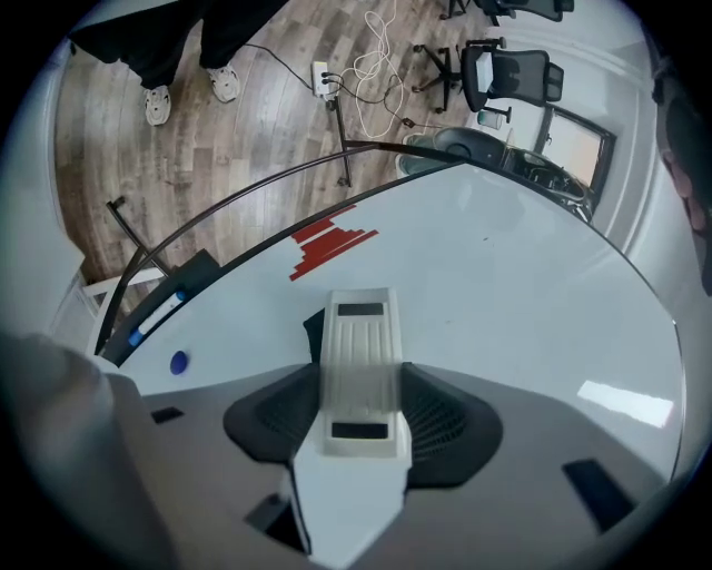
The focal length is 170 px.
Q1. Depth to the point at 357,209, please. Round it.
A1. 0.27 m, roughly.

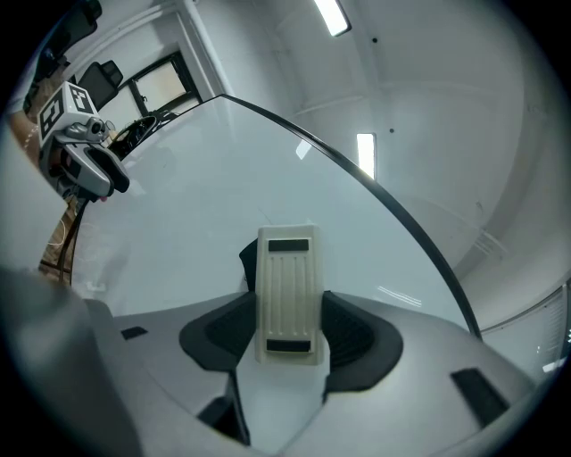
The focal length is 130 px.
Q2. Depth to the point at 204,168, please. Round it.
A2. 0.19 m, roughly.

